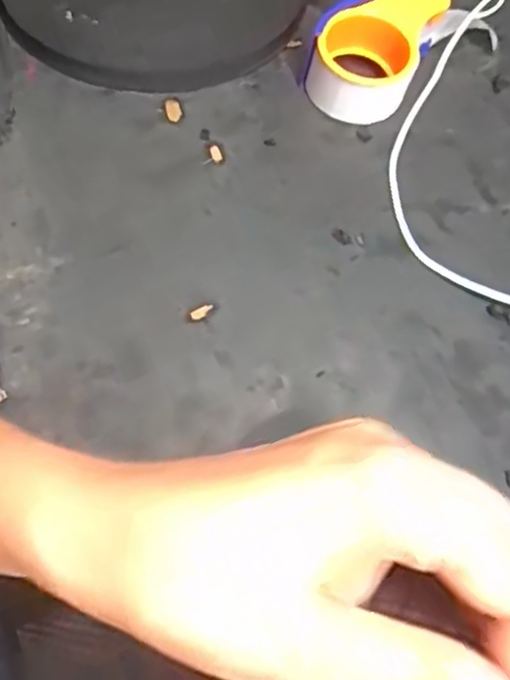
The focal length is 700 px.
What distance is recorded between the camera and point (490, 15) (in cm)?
65.3

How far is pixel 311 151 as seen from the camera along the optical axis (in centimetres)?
55.5

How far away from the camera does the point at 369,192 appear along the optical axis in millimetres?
536

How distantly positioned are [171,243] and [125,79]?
0.164 metres

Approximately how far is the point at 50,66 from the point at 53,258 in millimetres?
192

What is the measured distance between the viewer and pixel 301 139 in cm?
56.1

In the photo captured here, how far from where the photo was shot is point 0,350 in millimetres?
441

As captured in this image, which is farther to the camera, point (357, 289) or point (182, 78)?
point (182, 78)

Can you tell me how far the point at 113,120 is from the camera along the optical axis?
53.8cm

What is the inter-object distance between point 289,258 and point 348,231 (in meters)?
0.052

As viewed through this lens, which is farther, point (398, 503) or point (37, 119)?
point (37, 119)

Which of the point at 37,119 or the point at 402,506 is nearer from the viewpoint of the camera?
the point at 402,506

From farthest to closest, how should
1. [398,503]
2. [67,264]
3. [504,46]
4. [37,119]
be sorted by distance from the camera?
1. [504,46]
2. [37,119]
3. [67,264]
4. [398,503]

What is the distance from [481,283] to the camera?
513mm

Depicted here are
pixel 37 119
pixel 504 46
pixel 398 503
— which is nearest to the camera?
pixel 398 503

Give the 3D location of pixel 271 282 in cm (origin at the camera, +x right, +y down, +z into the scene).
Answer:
(1.1, -4.1, 48.7)

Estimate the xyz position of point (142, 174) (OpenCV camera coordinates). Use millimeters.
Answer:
(-86, -127, 519)

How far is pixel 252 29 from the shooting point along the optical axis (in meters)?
0.577

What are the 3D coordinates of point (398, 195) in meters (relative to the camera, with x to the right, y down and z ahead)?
(0.108, -0.112, 0.540)

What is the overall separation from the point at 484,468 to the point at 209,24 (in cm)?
40.5

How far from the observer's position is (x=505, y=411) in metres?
0.472

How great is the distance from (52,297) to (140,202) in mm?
103

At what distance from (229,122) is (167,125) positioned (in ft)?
0.175
